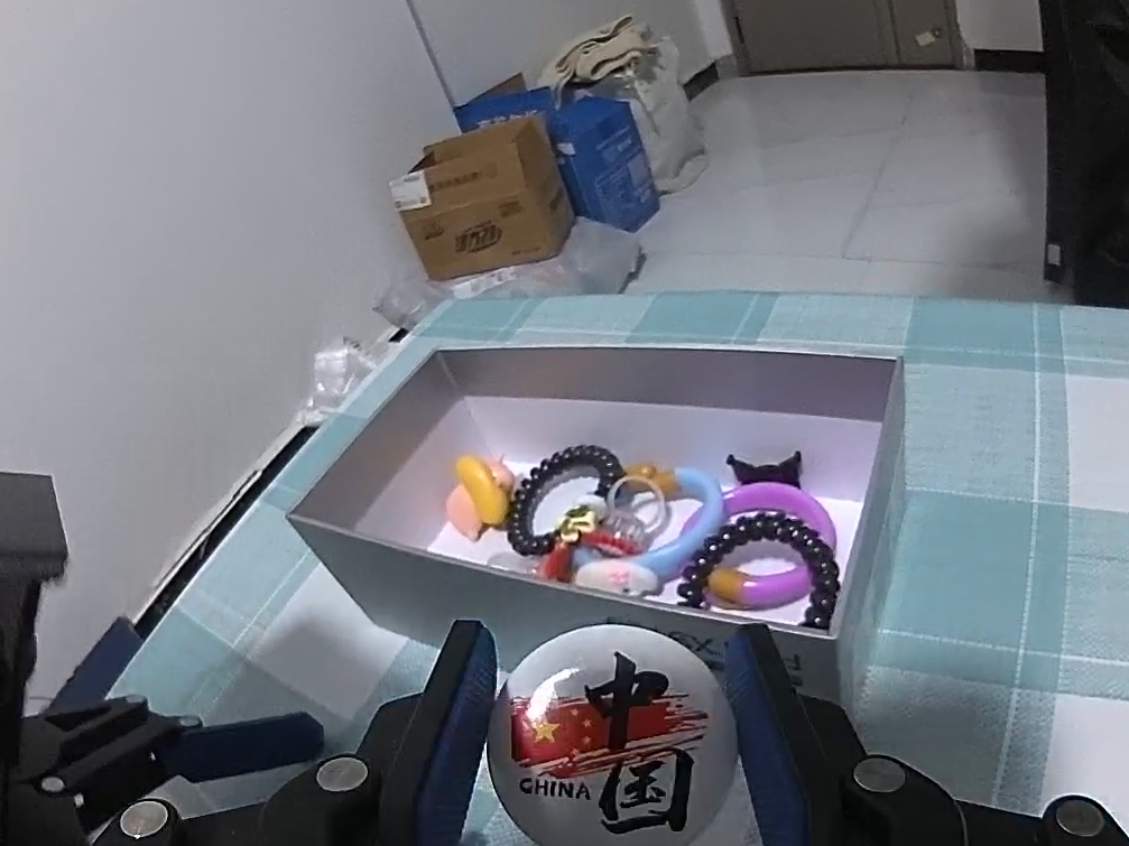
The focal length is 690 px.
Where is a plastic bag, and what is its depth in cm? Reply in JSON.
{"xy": [597, 257], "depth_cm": 119.8}
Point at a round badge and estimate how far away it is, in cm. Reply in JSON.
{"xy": [609, 732], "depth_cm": 10.2}
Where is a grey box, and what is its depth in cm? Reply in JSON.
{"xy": [653, 403], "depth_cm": 24.1}
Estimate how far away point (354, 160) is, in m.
1.098
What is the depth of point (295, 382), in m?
1.086
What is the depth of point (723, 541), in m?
0.210
